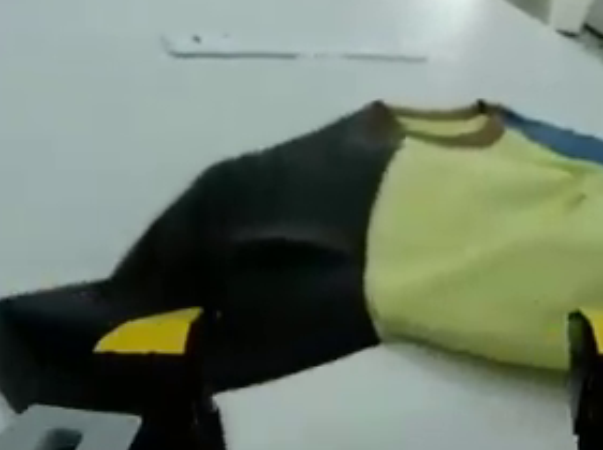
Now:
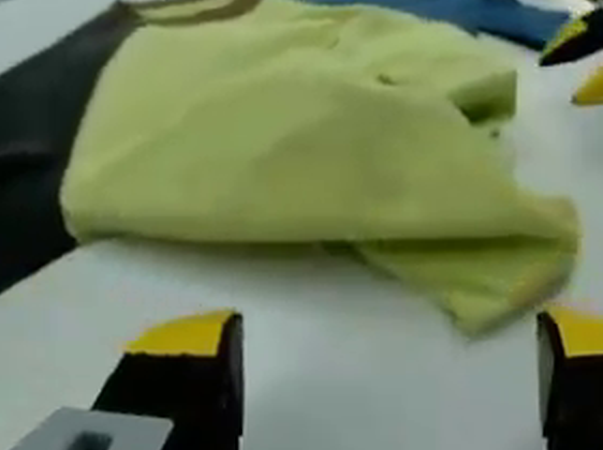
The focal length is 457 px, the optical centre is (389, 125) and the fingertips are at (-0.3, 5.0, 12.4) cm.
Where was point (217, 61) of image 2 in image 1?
[487, 195]
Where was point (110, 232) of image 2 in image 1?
[414, 338]
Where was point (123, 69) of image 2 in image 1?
[399, 180]
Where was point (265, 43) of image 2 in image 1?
[523, 186]
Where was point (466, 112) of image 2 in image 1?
out of view
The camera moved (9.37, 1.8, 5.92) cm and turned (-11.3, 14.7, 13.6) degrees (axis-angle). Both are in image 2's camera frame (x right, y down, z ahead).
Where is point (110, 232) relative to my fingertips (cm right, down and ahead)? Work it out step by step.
In image 1: (414, 338)
Lens distortion: too large to triangulate
Estimated depth ≈ 16.1 cm
Right of the camera ≈ -11.6 cm
Down from the camera ≈ 4.5 cm
From the fingertips = (right, down, depth) - fingertips = (-11.6, 4.5, 16.1) - (-0.3, 5.0, 12.4) = (-11.3, -0.5, 3.7) cm
Between the fingers? no
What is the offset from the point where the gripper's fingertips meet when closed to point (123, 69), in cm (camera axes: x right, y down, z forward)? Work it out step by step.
In image 1: (399, 180)
Lens distortion: too large to triangulate
Estimated depth ≈ 24.4 cm
Right of the camera ≈ -16.2 cm
Down from the camera ≈ -3.4 cm
From the fingertips = (right, down, depth) - fingertips = (-16.2, -3.4, 24.4) - (-0.3, 5.0, 12.4) = (-15.9, -8.4, 12.0) cm
Between the fingers? no
